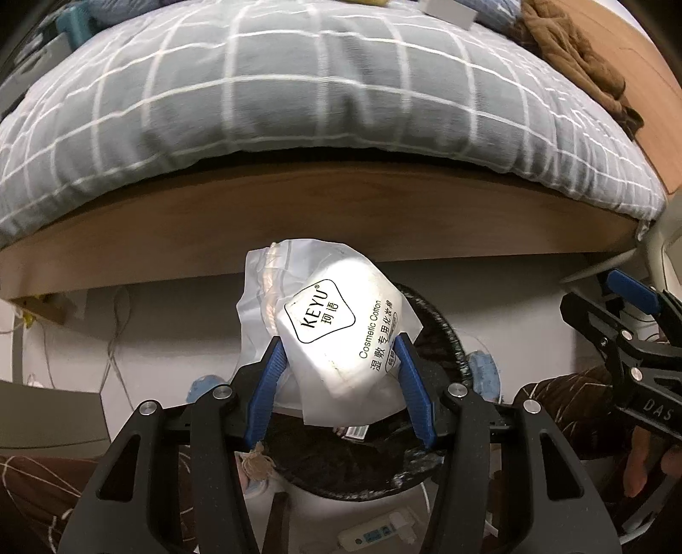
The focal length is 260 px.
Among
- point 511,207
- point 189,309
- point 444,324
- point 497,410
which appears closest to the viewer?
point 497,410

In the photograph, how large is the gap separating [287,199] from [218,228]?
72 mm

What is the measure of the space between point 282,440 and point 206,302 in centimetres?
37.0

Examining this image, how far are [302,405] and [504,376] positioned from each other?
2.220 ft

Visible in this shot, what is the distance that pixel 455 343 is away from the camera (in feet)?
1.019

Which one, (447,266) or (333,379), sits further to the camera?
(447,266)

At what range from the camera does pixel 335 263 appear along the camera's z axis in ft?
0.402

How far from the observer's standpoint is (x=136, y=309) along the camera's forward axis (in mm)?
507

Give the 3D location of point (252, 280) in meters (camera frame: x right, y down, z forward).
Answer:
(-0.045, 0.000, 0.132)

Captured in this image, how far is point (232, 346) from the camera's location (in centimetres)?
51.0

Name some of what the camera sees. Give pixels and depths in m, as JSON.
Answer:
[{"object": "light cosmetic-cotton pouch", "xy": [328, 328], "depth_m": 0.099}]

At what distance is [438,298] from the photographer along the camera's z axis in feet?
2.000

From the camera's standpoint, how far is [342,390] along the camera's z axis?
88 mm

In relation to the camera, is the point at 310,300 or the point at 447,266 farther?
the point at 447,266

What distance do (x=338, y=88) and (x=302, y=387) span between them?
141 millimetres

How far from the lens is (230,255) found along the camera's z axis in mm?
267

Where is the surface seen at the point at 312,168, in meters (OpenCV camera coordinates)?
(-0.019, -0.079, 0.174)

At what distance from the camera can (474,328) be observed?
594 millimetres
